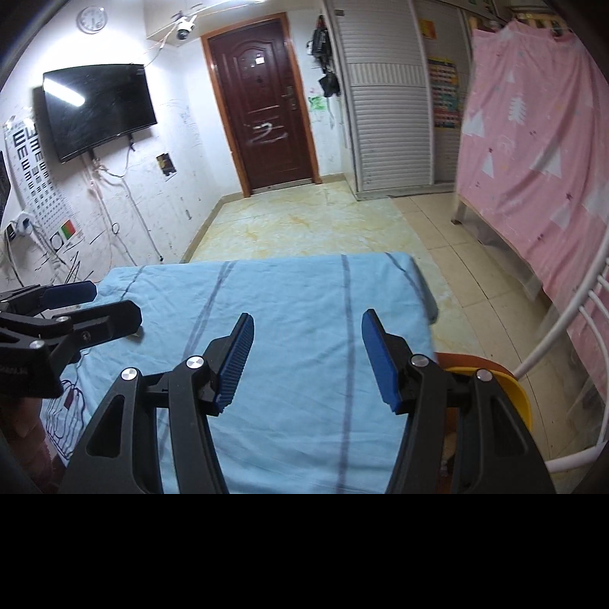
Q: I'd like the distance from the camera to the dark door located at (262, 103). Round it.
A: around 2.0 metres
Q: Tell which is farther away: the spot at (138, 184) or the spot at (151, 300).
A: the spot at (138, 184)
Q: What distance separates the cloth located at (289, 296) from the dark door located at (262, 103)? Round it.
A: around 2.5 metres
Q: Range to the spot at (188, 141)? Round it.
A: around 1.9 metres
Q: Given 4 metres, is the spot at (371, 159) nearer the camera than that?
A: yep
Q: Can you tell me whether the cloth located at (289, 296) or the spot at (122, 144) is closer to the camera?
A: the cloth located at (289, 296)
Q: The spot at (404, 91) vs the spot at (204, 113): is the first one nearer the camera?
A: yep
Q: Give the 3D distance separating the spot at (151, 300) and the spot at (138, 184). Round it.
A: around 1.4 metres
